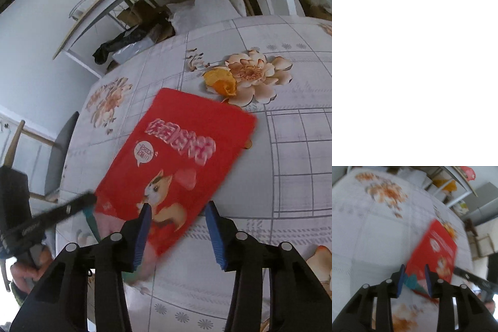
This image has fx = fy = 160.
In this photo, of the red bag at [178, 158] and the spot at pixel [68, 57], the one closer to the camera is the red bag at [178, 158].
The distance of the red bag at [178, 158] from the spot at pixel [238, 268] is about 11.4cm.
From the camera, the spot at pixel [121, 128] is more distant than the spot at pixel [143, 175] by 6.7cm.
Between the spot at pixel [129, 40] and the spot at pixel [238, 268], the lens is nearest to the spot at pixel [238, 268].
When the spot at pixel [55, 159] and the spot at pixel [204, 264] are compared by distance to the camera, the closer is the spot at pixel [204, 264].
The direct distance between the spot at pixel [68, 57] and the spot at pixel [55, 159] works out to 112.9cm.
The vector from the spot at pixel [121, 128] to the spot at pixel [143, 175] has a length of 10.8cm.
